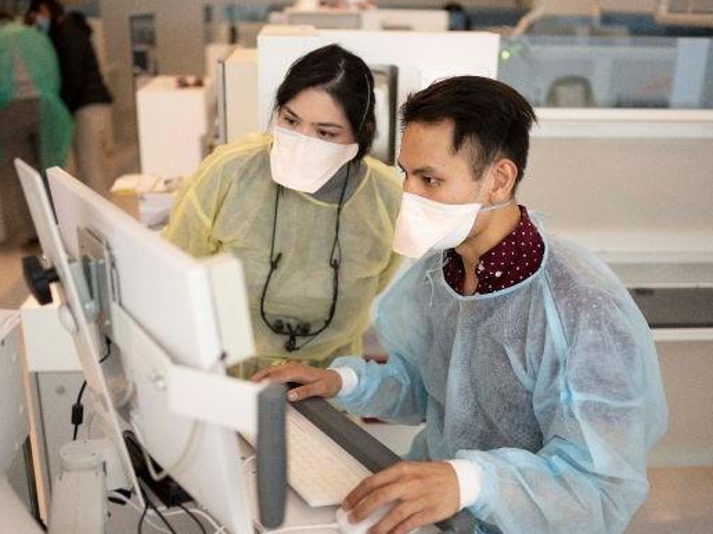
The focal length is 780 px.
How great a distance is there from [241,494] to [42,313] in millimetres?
1156

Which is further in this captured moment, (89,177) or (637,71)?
(89,177)

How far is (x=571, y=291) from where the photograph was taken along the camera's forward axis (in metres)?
1.03

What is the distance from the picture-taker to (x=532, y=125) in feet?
3.68

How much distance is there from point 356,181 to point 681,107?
1349 millimetres

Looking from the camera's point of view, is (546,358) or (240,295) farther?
(546,358)

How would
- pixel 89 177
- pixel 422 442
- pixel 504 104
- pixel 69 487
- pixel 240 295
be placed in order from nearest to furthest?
pixel 240 295 < pixel 69 487 < pixel 504 104 < pixel 422 442 < pixel 89 177

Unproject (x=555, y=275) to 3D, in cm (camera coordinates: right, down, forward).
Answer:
(27, 1, 106)

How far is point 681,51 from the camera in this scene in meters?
2.40

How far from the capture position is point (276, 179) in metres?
1.47

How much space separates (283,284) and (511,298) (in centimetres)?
57

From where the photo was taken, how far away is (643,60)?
241 cm

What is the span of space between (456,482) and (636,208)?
1764 millimetres

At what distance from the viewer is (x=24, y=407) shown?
1.22 m

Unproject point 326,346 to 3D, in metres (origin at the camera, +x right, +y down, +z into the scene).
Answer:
(-0.06, 0.16, 1.57)

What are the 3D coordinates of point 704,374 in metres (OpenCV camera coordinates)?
(1.09, 0.34, 2.46)

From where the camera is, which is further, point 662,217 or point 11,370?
point 662,217

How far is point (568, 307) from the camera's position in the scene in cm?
103

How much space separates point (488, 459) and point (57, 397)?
115cm

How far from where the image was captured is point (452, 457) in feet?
3.75

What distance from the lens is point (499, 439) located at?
1107mm

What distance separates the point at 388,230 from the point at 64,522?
2.95 feet

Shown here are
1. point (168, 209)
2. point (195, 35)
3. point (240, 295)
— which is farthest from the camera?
point (195, 35)
